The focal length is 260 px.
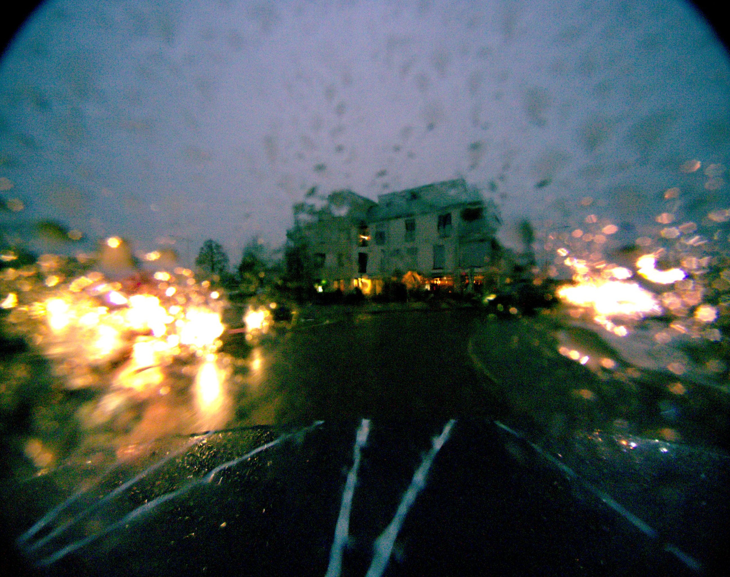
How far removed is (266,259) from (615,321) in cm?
3313

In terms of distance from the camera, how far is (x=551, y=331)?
8383 millimetres

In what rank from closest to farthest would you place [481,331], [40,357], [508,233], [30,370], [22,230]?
[30,370], [40,357], [481,331], [22,230], [508,233]

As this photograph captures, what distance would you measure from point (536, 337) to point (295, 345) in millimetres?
7153

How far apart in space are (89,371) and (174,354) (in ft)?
6.57

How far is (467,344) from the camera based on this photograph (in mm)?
7201

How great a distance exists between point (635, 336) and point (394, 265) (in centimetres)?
2332

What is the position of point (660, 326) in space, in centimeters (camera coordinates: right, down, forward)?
(764, 92, 667)

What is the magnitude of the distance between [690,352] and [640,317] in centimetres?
288

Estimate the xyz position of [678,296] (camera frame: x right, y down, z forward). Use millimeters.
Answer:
(10297, 163, 8458)

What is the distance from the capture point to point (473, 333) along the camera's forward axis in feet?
29.1

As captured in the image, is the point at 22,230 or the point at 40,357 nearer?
the point at 40,357

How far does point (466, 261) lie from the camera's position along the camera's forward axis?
2459 centimetres

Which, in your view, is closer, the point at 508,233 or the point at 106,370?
the point at 106,370

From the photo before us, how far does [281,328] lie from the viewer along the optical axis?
1033 centimetres

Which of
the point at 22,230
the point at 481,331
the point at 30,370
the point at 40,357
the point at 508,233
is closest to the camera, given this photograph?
the point at 30,370

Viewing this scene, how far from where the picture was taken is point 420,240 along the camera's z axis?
27.3 m

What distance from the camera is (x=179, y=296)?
39.5 m

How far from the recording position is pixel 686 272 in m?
64.8

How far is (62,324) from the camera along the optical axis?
51.6ft

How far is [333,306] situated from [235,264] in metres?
16.0

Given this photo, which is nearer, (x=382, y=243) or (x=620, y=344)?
(x=620, y=344)

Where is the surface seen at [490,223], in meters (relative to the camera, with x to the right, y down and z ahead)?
(11.29, -6.19, 23.40)
